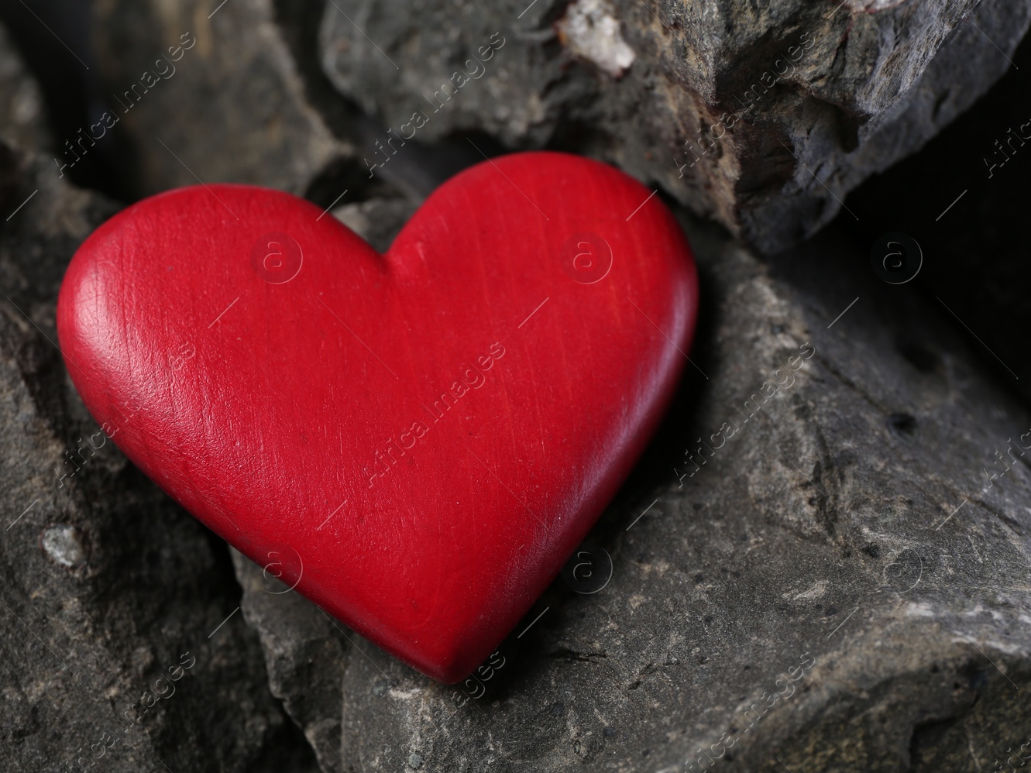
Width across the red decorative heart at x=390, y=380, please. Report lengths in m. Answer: 0.070
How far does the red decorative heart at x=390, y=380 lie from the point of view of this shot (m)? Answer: 0.158
